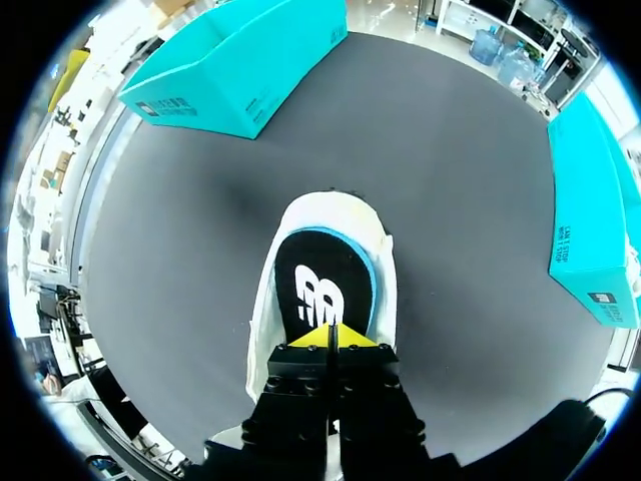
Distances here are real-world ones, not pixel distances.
How far apart, point to point, are pixel <173, 293> and pixel <316, 120>? -> They're about 29.7 centimeters apart.
From the camera, how far is pixel <328, 136>? -> It's about 22.2 centimeters away.
Depth estimate for pixel <184, 373>, please. -> Depth: 20.8 centimeters.
From this vantage point, how far off is pixel <316, 120>? -> That's 22.7 centimeters.
